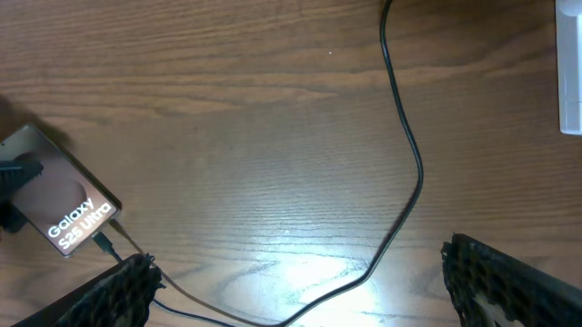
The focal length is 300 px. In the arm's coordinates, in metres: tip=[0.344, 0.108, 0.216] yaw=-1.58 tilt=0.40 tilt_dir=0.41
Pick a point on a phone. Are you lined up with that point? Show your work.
Phone: at (67, 204)
Where the gripper would land: (325, 181)
Offset right in the image ~ -0.318 m
Offset up in the image ~ -0.037 m
Image right, in the arm's axes = (cos(yaw), sin(yaw)) = (cos(-1.58), sin(-1.58)) = (-0.009, -1.000)
Image up, in the arm's axes = (-sin(yaw), cos(yaw)) = (1.000, -0.009)
Move = offset right * image right + offset up * image up = -0.318 * (-0.009, -1.000) + (-0.037) * (1.000, -0.009) = (-0.034, 0.318) m
New position = tip + move = (0.344, 0.108) + (-0.034, 0.318) = (0.310, 0.426) m
Distance to move = sqrt((-0.034)**2 + 0.318**2) = 0.320 m
Lined up (within 0.02 m)? 0.320 >= 0.02, so no
